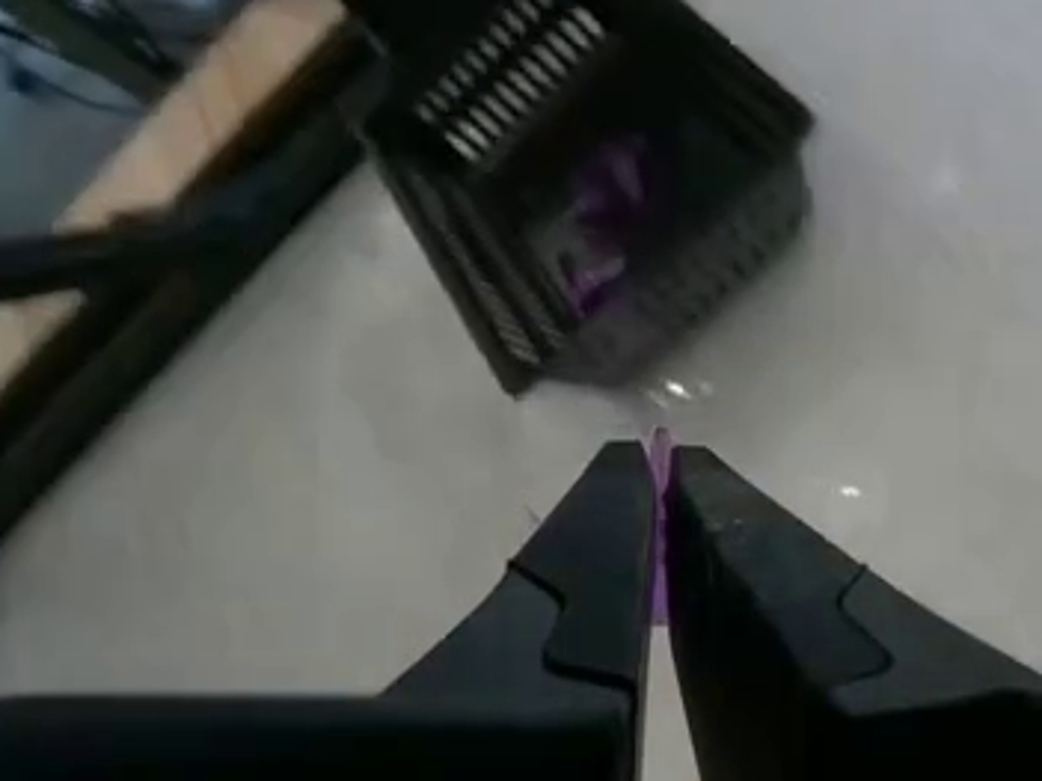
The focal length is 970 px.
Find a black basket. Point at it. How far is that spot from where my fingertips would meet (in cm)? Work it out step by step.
Where the fingertips would meet: pixel (676, 507), depth ≈ 10.9 cm
Black basket: pixel (583, 135), depth ≈ 37.0 cm
Ahead = object depth - fingertip depth = 37.0 - 10.9 = 26.1 cm
Right of the fingertips ≈ -1.0 cm
Down from the fingertips ≈ -9.8 cm
Total distance = √(ahead² + right² + down²) = √(26.1² + (-1.0)² + (-9.8)²) = 27.9 cm
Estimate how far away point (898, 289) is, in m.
0.28
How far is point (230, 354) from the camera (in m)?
0.45
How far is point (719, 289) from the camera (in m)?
0.29
